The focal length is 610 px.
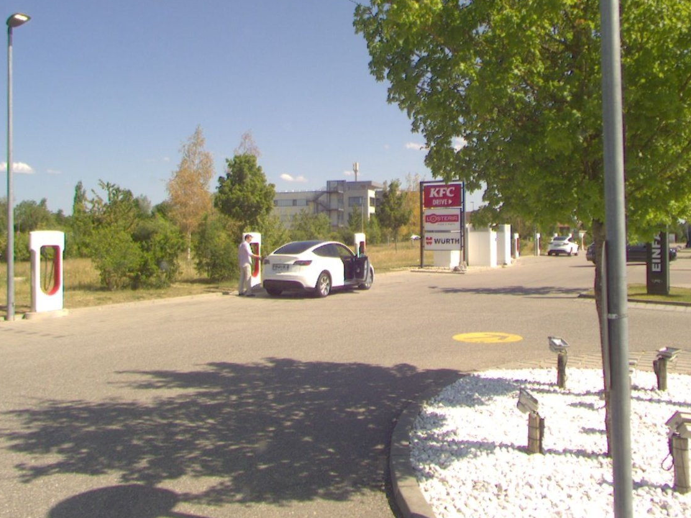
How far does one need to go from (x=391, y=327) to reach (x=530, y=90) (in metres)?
7.54

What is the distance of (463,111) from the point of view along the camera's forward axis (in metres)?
3.70

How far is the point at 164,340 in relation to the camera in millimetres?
10098

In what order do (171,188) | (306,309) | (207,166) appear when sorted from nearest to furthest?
1. (306,309)
2. (171,188)
3. (207,166)

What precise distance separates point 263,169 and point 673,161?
2751 cm

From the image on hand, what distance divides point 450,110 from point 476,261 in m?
30.1

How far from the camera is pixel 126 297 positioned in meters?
16.2

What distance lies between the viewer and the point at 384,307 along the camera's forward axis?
14454mm

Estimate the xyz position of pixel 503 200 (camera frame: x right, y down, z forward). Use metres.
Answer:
(1.10, -0.39, 4.21)

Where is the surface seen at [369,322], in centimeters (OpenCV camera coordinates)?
(46, 115, 1162)

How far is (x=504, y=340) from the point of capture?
9.09 metres

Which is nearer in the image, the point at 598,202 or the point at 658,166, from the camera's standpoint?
the point at 598,202

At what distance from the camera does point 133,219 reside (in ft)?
145

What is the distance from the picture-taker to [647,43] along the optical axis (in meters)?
2.95

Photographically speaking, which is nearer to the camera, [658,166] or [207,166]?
[658,166]

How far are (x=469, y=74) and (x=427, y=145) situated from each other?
1.61m

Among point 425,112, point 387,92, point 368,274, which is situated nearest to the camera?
point 387,92

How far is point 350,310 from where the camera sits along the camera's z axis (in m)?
14.0

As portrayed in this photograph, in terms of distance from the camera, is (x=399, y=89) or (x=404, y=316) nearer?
(x=399, y=89)

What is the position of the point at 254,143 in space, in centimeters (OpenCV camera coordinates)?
(-684, -832, 4541)

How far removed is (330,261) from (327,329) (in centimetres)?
753

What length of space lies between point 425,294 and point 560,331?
26.4ft

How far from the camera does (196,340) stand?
394 inches
